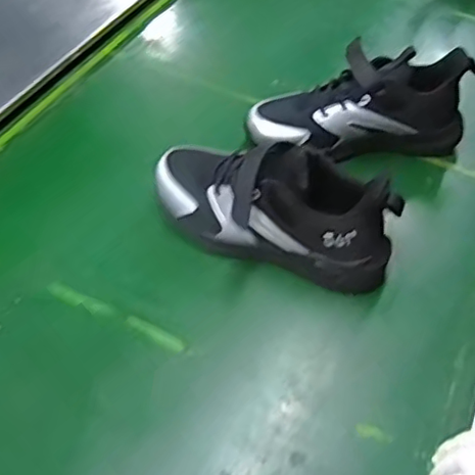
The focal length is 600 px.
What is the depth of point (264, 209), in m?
0.521
